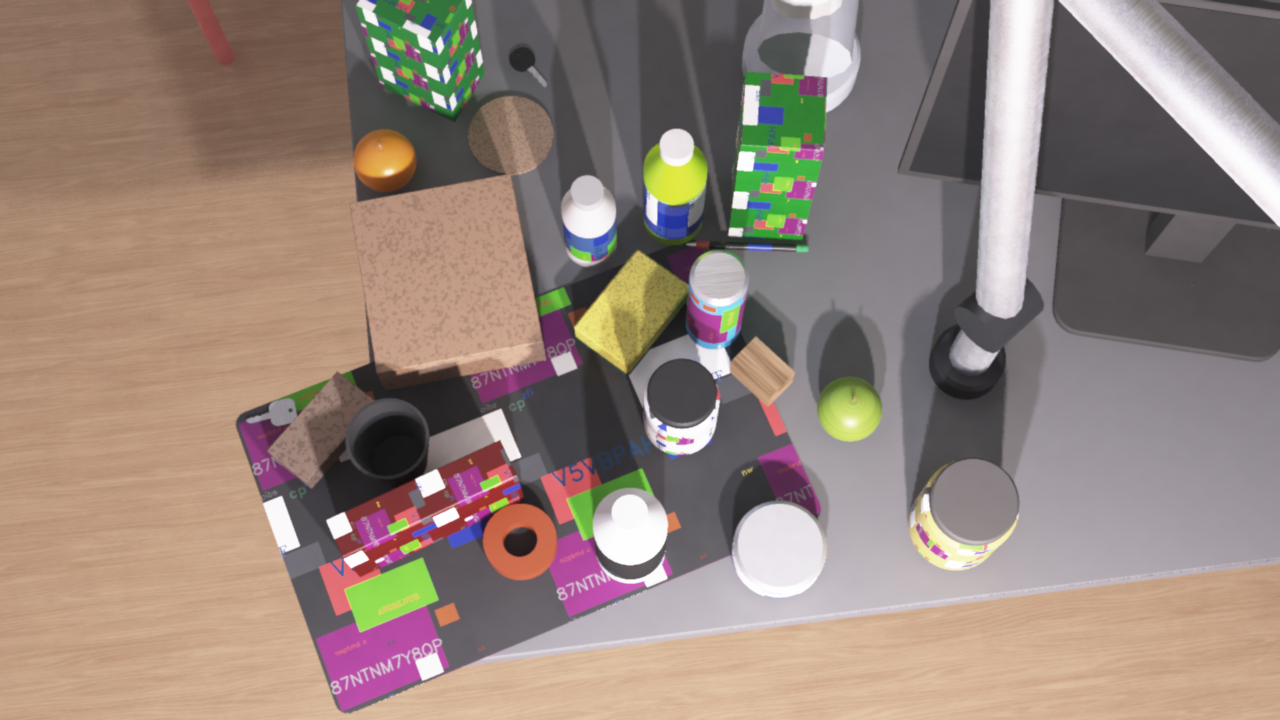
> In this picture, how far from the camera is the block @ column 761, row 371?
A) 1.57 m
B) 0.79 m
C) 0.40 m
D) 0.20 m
A
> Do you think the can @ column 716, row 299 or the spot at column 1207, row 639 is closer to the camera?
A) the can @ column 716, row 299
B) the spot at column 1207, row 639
A
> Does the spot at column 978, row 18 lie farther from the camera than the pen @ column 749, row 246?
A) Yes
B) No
B
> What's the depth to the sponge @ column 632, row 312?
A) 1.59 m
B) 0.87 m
A
